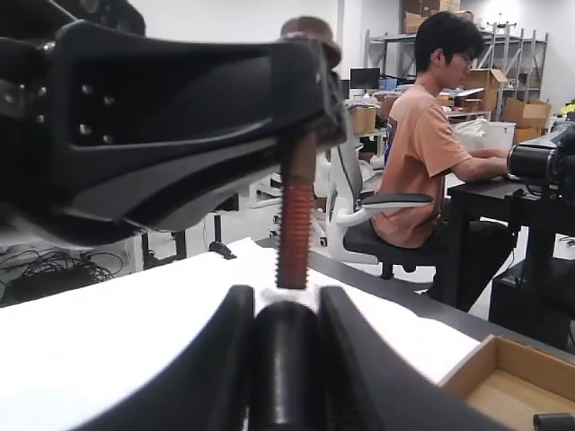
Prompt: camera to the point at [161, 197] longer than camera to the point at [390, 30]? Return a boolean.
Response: false

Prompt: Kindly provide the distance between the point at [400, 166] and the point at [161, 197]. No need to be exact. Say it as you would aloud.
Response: one hundred sixty-seven centimetres

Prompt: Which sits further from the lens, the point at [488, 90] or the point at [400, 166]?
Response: the point at [488, 90]

